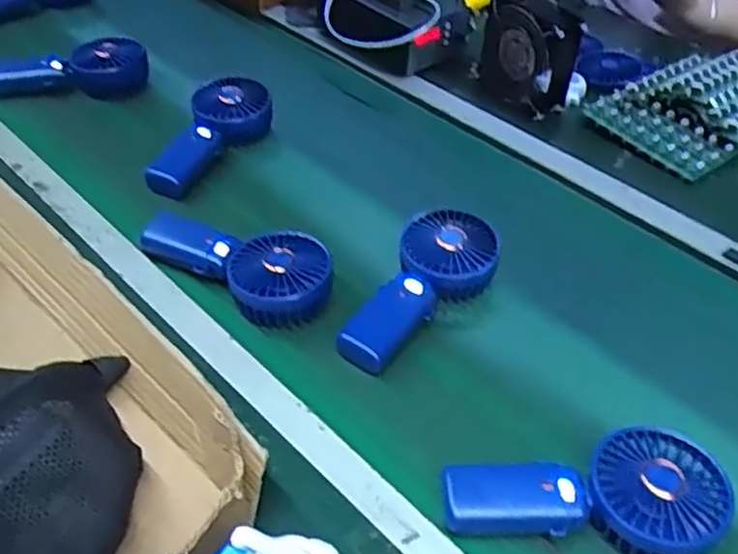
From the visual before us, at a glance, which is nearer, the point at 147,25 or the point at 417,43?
the point at 417,43

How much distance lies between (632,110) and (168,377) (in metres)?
0.623

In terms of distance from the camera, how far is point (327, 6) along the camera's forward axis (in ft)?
3.049

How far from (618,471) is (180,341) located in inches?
12.86

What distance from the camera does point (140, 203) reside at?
758 mm

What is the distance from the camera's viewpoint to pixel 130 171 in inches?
32.23

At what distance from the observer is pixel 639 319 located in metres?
0.675

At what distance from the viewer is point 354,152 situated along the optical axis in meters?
0.828

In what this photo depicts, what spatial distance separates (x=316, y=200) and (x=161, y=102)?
255 millimetres

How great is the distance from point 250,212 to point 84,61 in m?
0.291

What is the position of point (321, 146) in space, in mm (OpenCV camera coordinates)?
(-54, -149, 820)

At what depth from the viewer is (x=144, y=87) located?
2.917 feet

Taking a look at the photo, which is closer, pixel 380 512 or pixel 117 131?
pixel 380 512

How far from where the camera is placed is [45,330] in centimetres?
57.0

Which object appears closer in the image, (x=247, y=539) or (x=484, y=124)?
(x=247, y=539)

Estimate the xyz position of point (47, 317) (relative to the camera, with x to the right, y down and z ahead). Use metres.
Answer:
(-0.258, 0.033, 0.577)

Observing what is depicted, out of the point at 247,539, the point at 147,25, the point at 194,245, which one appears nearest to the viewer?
the point at 247,539

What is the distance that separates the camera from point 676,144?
0.811 m

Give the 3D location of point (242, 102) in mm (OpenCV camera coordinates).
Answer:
(-139, -192, 789)

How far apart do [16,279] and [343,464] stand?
1.051 feet

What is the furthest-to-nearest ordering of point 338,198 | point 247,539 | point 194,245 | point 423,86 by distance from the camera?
1. point 423,86
2. point 338,198
3. point 194,245
4. point 247,539

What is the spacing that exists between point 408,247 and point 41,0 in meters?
0.735

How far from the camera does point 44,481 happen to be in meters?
0.441
